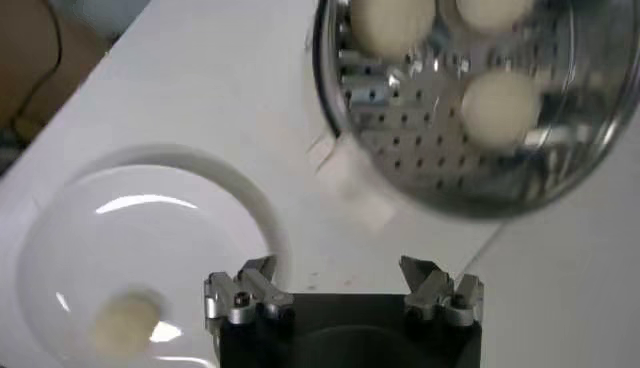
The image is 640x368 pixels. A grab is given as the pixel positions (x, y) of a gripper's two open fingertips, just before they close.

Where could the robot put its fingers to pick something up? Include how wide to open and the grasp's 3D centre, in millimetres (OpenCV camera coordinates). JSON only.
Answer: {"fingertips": [[478, 149], [510, 66]], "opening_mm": 87, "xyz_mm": [174, -79, 332]}

